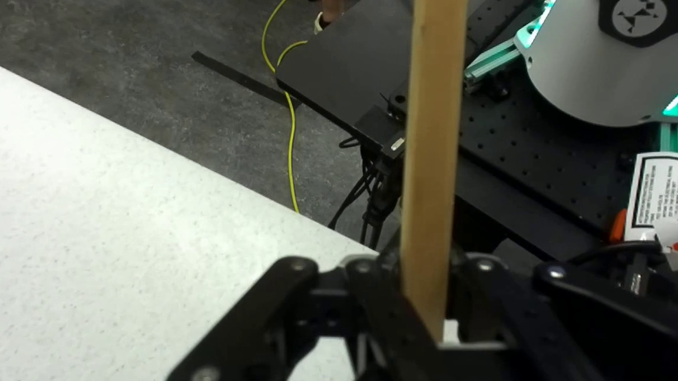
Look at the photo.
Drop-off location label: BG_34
1. Which of the spot at (634, 91) or the point @ (434, 126) is the shorter distance from the camera? Answer in JSON.
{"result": "point @ (434, 126)"}
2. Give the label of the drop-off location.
The drop-off location is labelled BG_34.
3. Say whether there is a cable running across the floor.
Yes, a cable runs across the floor.
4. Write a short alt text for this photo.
A black robotic gripper holds an upright piece of light wood beside a speckled white surface, with dark equipment in the background.
5. Given 34 in, is the spot at (635, 249) nearer the camera than that? Answer in JSON.
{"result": true}
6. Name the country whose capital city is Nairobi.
Nairobi is the capital of Kenya.
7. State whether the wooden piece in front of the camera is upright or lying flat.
Upright
8. What is the depth separation between the spot at (92, 304) and the spot at (483, 185), the farther of the two (inches)? Answer in JSON.
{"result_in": 5.5}
